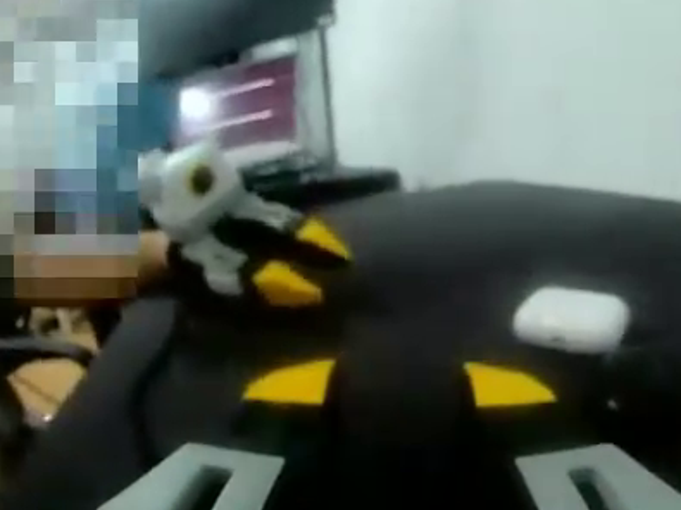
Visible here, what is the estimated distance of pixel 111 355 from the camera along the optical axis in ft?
0.695

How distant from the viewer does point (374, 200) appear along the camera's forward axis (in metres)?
0.729

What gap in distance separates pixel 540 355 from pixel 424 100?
1125 mm

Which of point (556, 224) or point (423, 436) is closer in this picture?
point (423, 436)

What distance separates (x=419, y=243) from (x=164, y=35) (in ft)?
3.089

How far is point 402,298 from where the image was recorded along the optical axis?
0.833 feet

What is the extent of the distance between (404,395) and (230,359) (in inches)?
4.12

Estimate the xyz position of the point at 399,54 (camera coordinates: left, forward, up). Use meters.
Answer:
(-0.201, 1.199, 0.743)

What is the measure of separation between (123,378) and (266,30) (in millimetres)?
771

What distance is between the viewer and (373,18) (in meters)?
1.329

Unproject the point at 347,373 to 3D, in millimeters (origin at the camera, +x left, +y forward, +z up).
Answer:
(-2, 177, -59)

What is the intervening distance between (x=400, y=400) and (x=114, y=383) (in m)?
0.164

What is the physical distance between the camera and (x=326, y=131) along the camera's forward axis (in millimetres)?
2567

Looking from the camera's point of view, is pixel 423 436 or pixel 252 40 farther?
pixel 252 40

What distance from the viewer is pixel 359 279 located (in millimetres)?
305

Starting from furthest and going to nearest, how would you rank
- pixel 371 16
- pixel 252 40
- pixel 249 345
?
pixel 371 16, pixel 252 40, pixel 249 345

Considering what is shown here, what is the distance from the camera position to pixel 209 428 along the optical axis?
14.3cm

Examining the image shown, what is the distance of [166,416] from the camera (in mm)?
151

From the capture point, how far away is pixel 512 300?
0.716 feet

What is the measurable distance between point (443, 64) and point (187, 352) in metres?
1.032

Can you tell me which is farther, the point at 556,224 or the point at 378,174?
the point at 378,174

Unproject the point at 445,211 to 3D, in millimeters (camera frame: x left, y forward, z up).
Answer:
(-158, 531, 65)

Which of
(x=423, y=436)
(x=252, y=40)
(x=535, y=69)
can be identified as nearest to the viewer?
(x=423, y=436)
